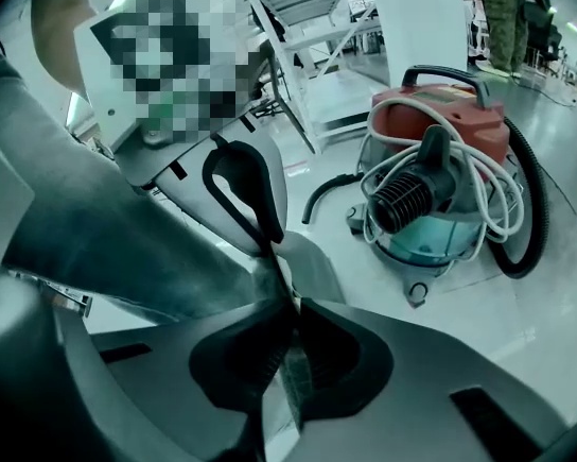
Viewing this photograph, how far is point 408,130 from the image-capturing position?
0.459ft

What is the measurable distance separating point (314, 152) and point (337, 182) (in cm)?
35.8

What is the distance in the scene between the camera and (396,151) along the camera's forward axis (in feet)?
0.558

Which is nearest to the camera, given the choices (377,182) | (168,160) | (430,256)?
(168,160)

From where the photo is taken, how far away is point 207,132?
0.096 m

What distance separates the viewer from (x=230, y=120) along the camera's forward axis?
0.104 m

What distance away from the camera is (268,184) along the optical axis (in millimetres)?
133

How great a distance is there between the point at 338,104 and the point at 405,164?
0.984 m

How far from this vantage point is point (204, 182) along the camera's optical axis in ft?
0.343

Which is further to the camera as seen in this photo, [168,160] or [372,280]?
[372,280]

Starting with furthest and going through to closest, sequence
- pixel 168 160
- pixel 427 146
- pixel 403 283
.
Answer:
pixel 403 283
pixel 427 146
pixel 168 160

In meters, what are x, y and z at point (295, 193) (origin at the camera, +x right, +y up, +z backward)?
(0.034, 0.187, -0.802)

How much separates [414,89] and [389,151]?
4.87 inches

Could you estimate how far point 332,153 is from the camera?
858 mm

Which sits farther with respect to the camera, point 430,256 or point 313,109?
point 313,109

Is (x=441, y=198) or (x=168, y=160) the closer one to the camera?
(x=168, y=160)

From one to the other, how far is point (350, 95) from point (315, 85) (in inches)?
33.37

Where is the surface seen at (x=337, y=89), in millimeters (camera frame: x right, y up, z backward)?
(391, 1161, -1015)

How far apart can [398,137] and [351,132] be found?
95.0 cm

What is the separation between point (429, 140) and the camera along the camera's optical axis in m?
0.111

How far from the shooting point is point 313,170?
0.841m

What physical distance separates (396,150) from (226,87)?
0.202 meters

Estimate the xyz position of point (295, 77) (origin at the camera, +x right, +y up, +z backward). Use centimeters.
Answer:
(2.0, 72.8, -57.8)
